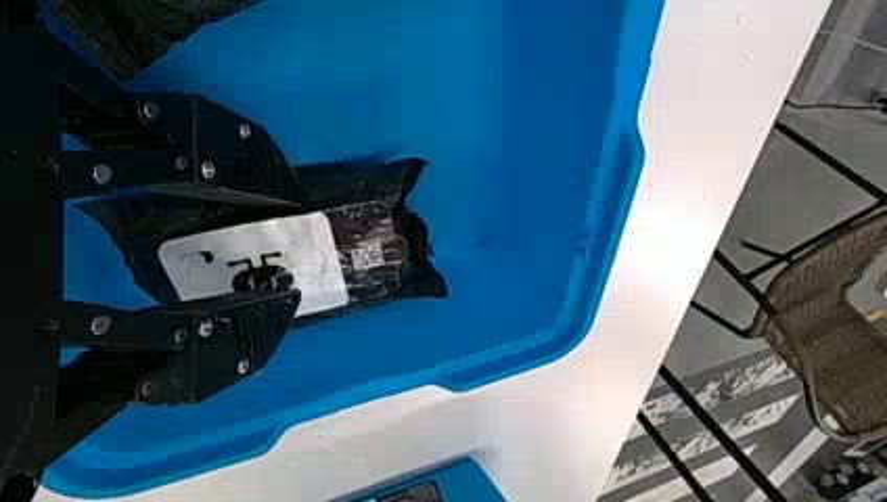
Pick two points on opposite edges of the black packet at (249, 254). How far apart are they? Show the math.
Physical size ~ 12.1 cm
Edge pixels: (133, 273), (426, 226)
Size in pixels = sqrt((426 - 133)**2 + (273 - 226)**2) = 297 px
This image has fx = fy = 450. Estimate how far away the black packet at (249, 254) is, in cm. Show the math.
Distance from the camera = focal length * physical size / size in pixels = 450 * 12.1 / 297 = 18.3 cm
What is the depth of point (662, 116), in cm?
26.9
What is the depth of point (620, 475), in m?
3.089
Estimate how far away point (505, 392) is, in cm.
39.2
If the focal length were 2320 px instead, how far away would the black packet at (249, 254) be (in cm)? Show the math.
Distance from the camera = focal length * physical size / size in pixels = 2320 * 12.1 / 297 = 94.5 cm
